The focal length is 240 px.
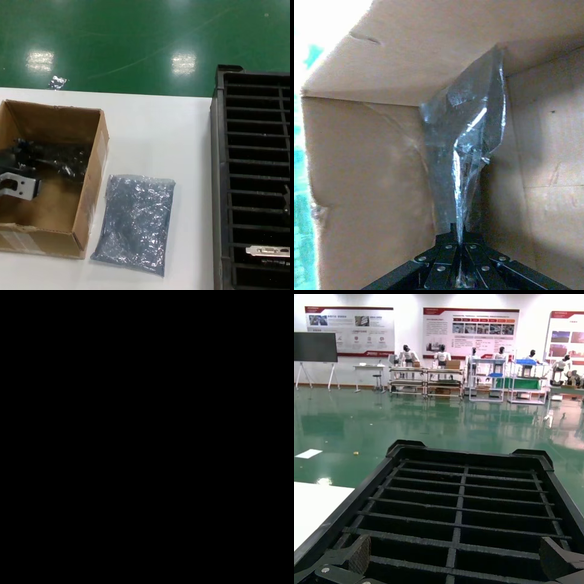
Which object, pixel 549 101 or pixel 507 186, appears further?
pixel 507 186

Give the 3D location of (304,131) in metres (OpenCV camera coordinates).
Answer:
(-0.121, -0.012, 0.217)

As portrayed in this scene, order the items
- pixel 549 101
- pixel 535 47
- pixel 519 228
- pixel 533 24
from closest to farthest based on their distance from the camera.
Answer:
1. pixel 533 24
2. pixel 535 47
3. pixel 549 101
4. pixel 519 228

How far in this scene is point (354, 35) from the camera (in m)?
0.14

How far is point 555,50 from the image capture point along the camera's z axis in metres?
0.19

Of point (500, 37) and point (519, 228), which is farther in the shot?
point (519, 228)

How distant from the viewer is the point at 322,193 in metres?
0.22

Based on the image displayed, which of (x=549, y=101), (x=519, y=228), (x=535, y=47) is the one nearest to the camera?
(x=535, y=47)

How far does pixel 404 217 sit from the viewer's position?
0.27m

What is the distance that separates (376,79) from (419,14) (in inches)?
3.64

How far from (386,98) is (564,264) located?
9.14 inches

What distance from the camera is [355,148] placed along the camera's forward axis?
24.6 centimetres

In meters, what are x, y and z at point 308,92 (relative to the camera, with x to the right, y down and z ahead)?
(-0.116, -0.047, 0.215)

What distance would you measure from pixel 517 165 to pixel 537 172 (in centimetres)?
2.0

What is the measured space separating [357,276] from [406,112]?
0.597 ft

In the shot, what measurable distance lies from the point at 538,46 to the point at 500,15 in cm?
5.9

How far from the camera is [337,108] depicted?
240 mm

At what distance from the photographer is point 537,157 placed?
0.693 feet

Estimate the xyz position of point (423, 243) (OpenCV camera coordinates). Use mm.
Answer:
(-19, 116, 281)

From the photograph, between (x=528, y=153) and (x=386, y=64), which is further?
(x=528, y=153)

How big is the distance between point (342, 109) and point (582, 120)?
0.727ft

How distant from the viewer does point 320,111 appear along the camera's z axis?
0.749ft

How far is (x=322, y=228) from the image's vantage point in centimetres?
21.2
